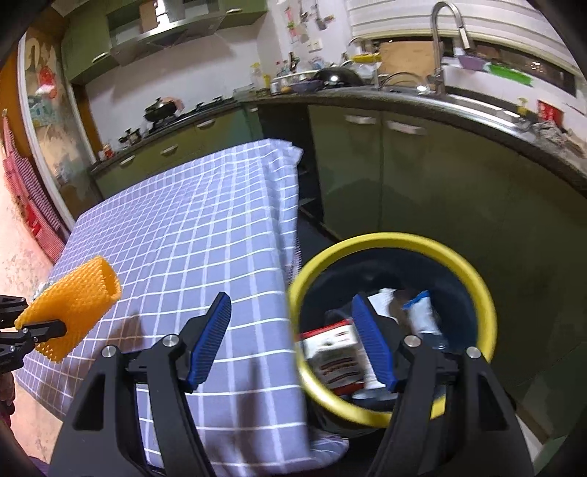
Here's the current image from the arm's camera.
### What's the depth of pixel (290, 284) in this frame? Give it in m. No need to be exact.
0.25 m

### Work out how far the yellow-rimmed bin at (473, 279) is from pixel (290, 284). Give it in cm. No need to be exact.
22 cm

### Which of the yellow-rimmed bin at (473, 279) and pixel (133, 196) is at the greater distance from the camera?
pixel (133, 196)

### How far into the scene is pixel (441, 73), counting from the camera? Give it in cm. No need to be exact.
56 cm

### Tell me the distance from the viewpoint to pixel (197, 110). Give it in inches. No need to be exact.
58 in

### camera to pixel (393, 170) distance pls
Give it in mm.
613 mm

